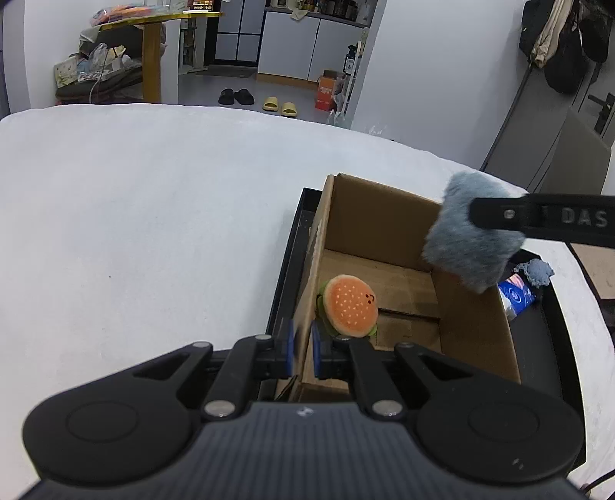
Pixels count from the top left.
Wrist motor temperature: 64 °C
What's the distance from my viewpoint to the burger toy at pixel <350, 305> in centimetres?
Its depth is about 24 centimeters.

Looking at this photo, is the cardboard box at pixel <403, 269> farther from the camera than the spot at <416, 58>? Return a boolean.
False

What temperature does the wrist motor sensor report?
The wrist motor sensor reports 64 °C.

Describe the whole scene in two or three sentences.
A black robot gripper is positioned over a white table, where an open brown cardboard box holds a round orange and green object. A fluffy grey-blue item is up by the box's right side, next to a black bar with white lettering. Behind the table are pairs of footwear on the floor, white cabinets and bags hanging on the right.

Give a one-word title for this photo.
Robotics

